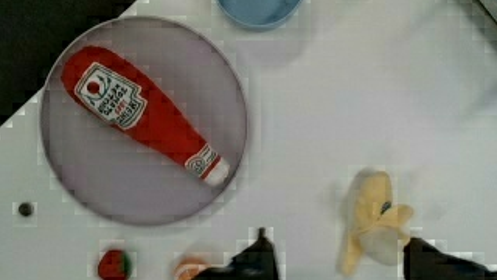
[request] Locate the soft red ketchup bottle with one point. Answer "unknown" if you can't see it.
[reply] (146, 111)
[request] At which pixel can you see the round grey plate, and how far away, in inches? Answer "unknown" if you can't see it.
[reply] (84, 178), 23.0 inches
